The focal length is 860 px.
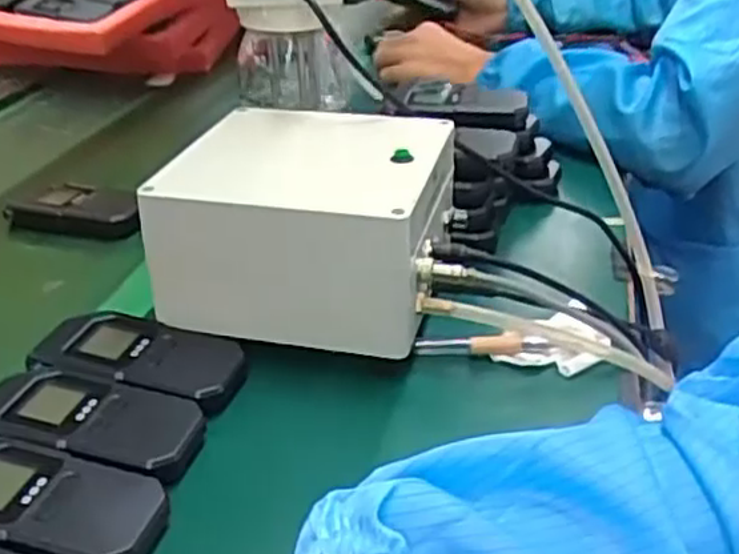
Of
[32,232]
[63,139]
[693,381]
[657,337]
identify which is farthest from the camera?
[63,139]

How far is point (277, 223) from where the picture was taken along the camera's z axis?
1.529 ft

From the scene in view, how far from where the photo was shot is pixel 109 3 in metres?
0.996

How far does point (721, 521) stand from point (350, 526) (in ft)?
0.479

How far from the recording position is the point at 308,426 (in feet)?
1.572

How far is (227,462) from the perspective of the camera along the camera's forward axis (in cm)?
47.0

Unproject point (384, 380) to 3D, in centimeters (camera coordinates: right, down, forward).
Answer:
(0.8, 5.9, 49.0)

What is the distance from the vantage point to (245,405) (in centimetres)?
47.6

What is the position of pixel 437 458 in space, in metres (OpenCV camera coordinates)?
(0.026, 0.069, 0.330)

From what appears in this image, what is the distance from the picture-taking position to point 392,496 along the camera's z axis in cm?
29.3

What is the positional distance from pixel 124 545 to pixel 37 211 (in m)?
0.386

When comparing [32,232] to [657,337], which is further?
[32,232]

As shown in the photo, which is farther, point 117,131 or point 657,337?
point 117,131

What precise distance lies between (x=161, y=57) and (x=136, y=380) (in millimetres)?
669

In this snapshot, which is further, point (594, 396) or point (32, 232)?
point (32, 232)

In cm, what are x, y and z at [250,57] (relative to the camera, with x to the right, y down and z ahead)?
(-9.2, -17.0, 65.8)

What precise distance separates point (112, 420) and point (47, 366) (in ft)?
0.207

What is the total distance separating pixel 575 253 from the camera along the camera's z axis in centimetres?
63.6

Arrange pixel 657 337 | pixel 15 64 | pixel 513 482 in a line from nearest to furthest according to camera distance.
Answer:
1. pixel 513 482
2. pixel 657 337
3. pixel 15 64

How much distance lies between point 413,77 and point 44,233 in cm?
43.2

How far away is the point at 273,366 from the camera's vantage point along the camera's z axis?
0.495 m

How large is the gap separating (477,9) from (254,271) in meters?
0.741

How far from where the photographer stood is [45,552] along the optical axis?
0.365m
